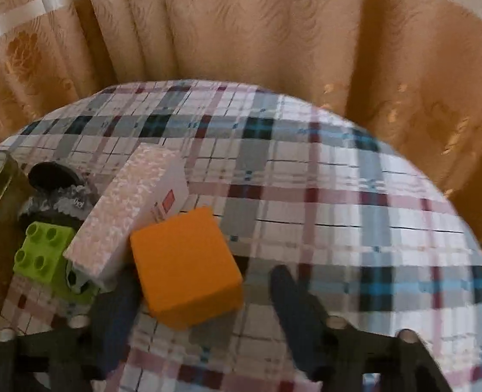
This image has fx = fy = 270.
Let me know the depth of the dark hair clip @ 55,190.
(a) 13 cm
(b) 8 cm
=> a
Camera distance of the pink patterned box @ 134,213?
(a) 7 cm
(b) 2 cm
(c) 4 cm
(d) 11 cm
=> d
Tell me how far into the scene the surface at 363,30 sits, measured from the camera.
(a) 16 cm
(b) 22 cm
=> b
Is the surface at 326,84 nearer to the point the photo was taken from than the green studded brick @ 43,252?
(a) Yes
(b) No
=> b
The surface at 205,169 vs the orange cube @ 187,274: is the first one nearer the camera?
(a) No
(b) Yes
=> a
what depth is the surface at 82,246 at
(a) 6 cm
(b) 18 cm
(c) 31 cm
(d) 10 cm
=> d
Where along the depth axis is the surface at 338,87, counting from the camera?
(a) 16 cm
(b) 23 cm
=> b
